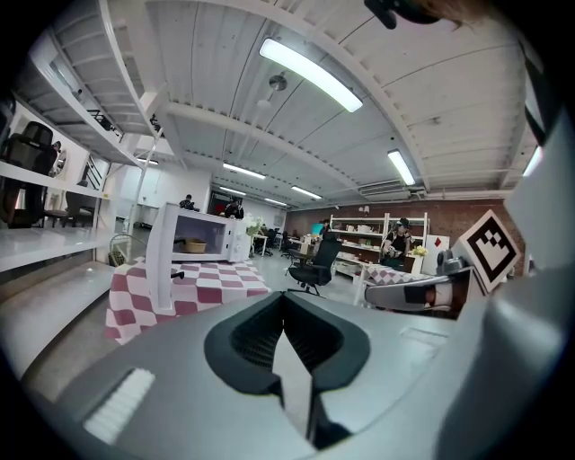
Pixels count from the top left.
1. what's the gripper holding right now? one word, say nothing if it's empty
nothing
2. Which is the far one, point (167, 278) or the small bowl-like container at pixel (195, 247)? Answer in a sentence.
Of point (167, 278) and the small bowl-like container at pixel (195, 247), the more remote from the camera is the small bowl-like container at pixel (195, 247).
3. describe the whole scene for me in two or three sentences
it's a big indoor workspace seen through a fisheye lens, with a white ribbed ceiling and long bright lights. there's a checkered cloth on the left, a dark office chair in the middle, and a person in dark clothes near some shelves by a brick-coloured wall. black gripper fingers stick out at the bottom, and a black and white square marker is on the right.
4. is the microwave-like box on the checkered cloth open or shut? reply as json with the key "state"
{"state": "open"}
